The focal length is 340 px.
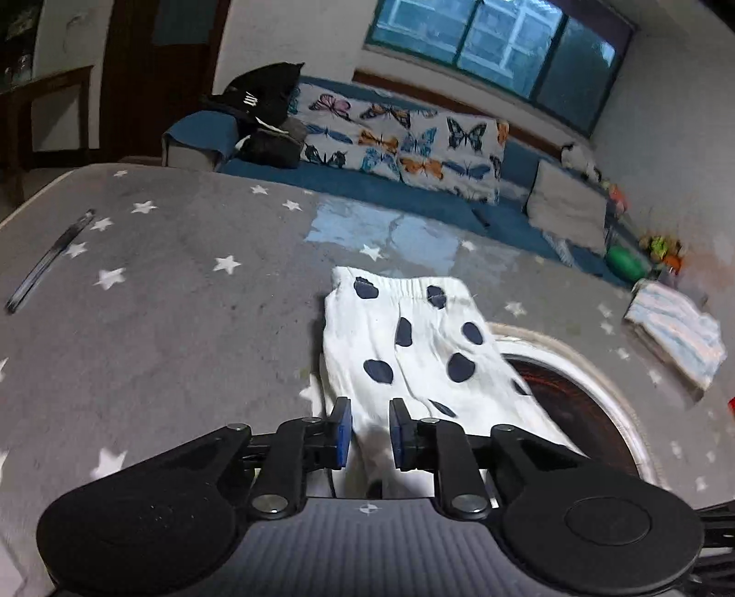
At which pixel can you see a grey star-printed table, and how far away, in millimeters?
[174,285], 226 millimeters

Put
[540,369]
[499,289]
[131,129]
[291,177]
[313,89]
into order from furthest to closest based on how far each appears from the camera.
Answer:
[131,129]
[313,89]
[291,177]
[499,289]
[540,369]

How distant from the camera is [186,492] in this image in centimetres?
5.9

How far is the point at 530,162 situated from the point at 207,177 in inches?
75.60

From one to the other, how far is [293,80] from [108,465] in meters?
1.820

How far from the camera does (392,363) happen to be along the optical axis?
0.199 meters

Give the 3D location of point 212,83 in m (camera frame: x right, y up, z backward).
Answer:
(-0.958, 1.419, -1.502)

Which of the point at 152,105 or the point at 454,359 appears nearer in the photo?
the point at 454,359

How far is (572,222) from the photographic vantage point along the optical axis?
175.0cm

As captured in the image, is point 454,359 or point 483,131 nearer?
point 454,359

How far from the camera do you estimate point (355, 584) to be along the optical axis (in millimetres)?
43

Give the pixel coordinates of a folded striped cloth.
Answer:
[675, 331]

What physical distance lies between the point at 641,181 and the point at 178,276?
2.789 meters

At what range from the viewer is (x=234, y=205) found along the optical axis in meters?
0.328

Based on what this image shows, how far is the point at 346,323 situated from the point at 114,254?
0.215 meters

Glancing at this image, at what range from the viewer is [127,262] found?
22.6 centimetres

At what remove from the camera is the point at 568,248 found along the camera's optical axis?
1.619 metres

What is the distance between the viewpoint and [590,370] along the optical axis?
0.972ft

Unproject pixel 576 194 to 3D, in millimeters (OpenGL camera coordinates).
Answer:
(1266, 776, -1728)
